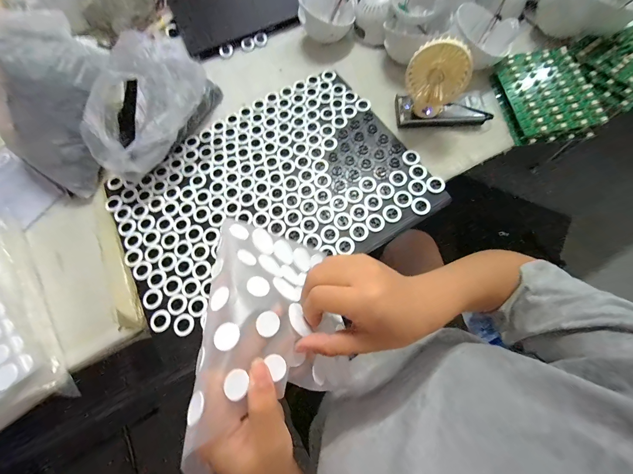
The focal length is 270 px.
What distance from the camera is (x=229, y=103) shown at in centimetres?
53.5

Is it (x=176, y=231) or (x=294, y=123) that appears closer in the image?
(x=176, y=231)

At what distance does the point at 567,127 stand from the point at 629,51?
0.205m

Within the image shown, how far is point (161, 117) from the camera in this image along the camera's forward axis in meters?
0.431

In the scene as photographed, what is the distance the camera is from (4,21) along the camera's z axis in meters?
0.387

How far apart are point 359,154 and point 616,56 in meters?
0.474

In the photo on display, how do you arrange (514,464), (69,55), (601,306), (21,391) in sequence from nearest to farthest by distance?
(514,464) → (601,306) → (21,391) → (69,55)

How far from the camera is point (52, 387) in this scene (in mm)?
344

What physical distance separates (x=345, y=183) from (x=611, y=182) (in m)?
0.429

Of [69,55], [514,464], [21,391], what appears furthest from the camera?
[69,55]

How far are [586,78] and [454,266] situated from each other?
465mm

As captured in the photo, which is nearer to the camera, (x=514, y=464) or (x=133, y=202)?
(x=514, y=464)

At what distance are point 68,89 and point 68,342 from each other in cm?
38.3

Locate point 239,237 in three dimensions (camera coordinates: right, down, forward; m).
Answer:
(-0.069, 0.000, 0.243)

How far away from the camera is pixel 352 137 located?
476 millimetres

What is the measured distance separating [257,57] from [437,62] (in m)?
0.385

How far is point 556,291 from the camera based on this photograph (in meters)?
0.270

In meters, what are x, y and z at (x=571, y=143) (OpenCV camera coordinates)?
(0.419, -0.153, 0.444)

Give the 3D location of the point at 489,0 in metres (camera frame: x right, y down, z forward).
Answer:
(0.318, -0.437, 0.498)

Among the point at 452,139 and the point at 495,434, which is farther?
the point at 452,139

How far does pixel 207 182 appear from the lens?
0.465m

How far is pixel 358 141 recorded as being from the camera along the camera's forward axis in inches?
18.60

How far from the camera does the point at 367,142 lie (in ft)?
1.546
